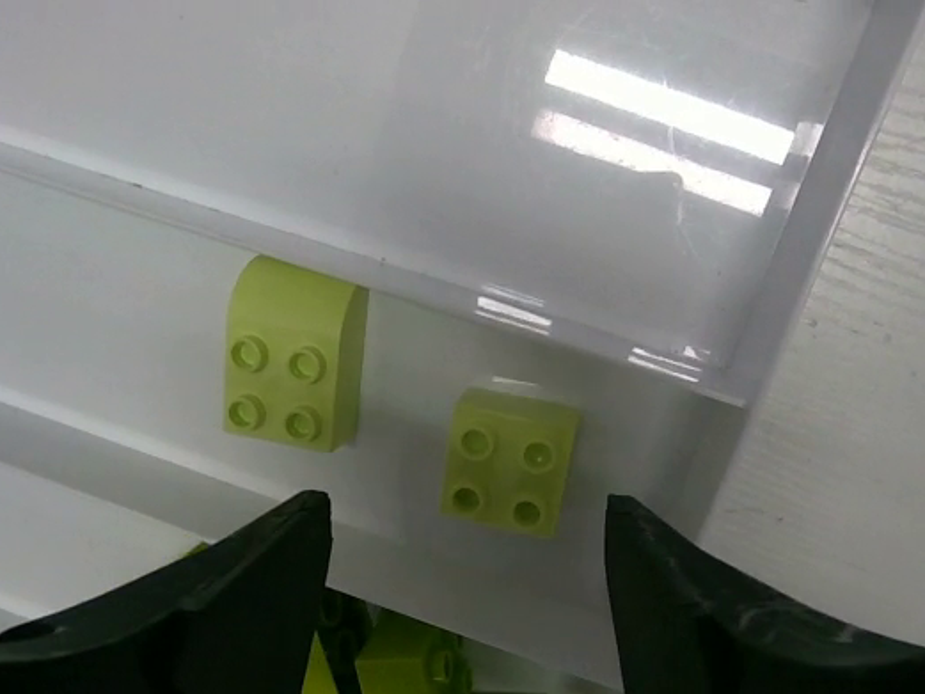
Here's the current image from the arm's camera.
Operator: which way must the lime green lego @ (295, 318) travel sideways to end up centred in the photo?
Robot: right
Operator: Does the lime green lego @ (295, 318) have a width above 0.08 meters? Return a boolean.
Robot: false
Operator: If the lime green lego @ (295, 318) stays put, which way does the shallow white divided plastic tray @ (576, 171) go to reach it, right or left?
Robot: left
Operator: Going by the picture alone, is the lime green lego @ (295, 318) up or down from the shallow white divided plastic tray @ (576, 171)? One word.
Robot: down
